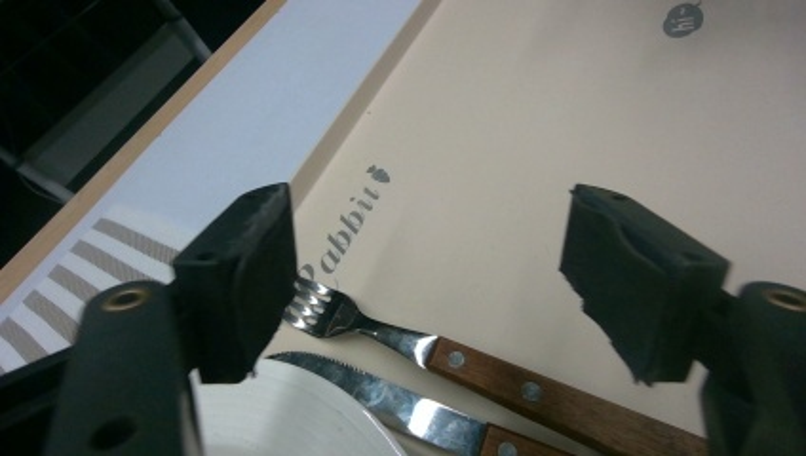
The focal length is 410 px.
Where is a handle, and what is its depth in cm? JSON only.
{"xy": [603, 424], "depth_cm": 12.4}
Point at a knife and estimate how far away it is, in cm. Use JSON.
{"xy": [415, 415], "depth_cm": 15.3}
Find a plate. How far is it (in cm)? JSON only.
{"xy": [280, 413], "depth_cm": 14.5}
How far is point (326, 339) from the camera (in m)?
0.19
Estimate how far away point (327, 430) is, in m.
0.13
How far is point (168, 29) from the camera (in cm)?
159.8
